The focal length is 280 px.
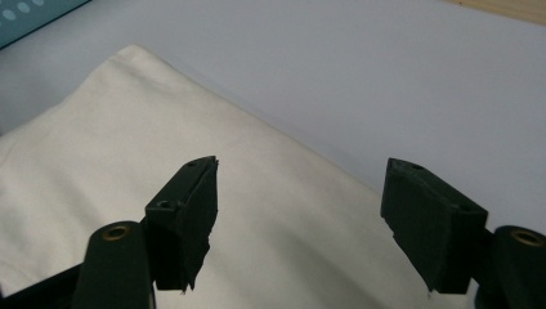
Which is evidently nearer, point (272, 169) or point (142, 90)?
point (272, 169)

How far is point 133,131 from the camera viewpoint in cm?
20.1

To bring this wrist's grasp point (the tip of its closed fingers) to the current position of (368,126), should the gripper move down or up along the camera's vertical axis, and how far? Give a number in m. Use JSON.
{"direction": "up", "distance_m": 0.024}

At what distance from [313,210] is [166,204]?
3.91 inches

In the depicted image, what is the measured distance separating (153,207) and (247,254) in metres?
0.088

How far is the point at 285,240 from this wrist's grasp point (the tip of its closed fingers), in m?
0.051

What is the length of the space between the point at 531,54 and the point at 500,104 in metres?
0.059

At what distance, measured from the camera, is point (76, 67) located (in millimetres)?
257

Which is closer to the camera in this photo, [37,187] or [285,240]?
[285,240]

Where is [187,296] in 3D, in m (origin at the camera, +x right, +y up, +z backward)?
(-0.042, -0.070, -0.137)

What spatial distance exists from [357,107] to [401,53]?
68 mm

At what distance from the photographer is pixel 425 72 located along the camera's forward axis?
0.667ft

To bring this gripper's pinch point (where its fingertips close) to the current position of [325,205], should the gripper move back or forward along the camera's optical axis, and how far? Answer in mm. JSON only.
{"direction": "forward", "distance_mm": 42}

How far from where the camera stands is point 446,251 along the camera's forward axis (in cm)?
6.7

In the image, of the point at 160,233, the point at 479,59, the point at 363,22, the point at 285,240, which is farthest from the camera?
the point at 363,22

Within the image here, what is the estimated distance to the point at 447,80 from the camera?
197 mm

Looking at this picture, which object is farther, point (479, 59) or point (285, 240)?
point (479, 59)

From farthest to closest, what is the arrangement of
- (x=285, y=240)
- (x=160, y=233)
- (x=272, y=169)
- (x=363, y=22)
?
1. (x=363, y=22)
2. (x=272, y=169)
3. (x=285, y=240)
4. (x=160, y=233)

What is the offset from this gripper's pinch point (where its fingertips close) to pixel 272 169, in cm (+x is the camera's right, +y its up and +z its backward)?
(-0.9, -0.2, -5.8)

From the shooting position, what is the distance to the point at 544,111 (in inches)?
6.86

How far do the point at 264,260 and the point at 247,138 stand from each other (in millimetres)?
79

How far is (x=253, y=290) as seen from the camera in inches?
5.29

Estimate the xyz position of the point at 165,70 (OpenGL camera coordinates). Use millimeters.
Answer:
(-91, 72, -237)

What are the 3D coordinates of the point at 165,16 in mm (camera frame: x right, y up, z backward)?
(-111, 143, -288)

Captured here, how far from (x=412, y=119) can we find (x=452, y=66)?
0.206 ft

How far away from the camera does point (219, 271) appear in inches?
5.58

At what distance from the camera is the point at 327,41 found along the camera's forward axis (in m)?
0.235
